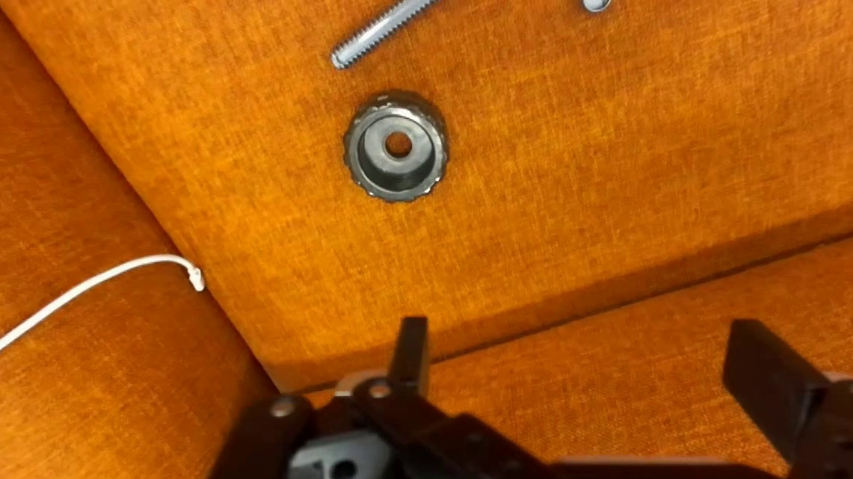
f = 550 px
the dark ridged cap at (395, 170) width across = 6.0 centimeters
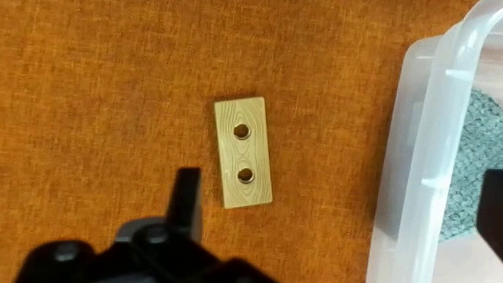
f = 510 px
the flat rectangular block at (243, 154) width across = 4.1 centimeters
